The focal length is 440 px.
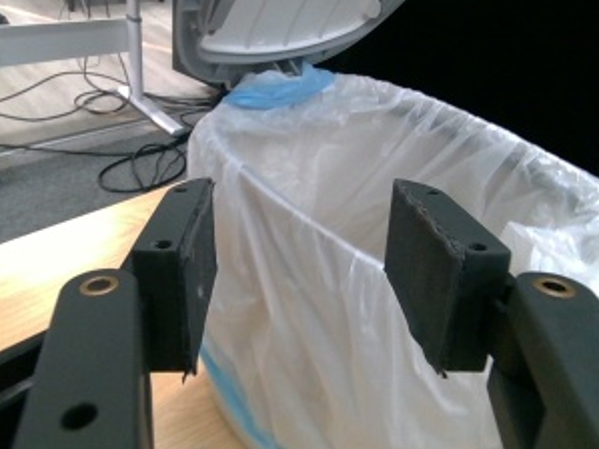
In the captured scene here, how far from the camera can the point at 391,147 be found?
12.56 inches

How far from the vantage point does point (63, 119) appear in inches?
70.65

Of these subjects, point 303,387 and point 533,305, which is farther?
point 303,387

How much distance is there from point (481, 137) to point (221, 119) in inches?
6.82

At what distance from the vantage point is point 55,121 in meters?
1.774

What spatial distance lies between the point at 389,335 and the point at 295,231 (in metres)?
0.055

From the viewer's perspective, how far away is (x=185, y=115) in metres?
2.009

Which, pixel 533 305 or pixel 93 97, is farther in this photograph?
pixel 93 97

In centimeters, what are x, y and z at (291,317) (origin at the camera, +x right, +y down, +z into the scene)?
(-0.4, 4.3, 19.9)

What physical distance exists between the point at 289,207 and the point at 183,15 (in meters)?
0.096

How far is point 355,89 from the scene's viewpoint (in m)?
0.310

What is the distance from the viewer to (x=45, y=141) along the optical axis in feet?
5.420

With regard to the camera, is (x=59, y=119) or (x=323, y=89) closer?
(x=323, y=89)

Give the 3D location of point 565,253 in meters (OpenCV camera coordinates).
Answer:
(0.124, 0.014, 0.210)

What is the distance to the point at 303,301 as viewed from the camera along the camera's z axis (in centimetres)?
19.0

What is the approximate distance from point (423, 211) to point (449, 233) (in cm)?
1.1

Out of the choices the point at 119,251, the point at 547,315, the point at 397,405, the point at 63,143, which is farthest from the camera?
the point at 63,143

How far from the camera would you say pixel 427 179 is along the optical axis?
1.022 feet

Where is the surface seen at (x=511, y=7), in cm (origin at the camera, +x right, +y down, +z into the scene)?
(47.1, -48.4, 98.4)

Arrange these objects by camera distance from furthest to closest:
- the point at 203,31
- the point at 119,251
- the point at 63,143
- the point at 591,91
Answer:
the point at 63,143 > the point at 591,91 > the point at 119,251 > the point at 203,31

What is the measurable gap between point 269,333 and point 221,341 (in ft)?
0.157

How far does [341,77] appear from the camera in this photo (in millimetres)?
310

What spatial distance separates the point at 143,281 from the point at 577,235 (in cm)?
22.1
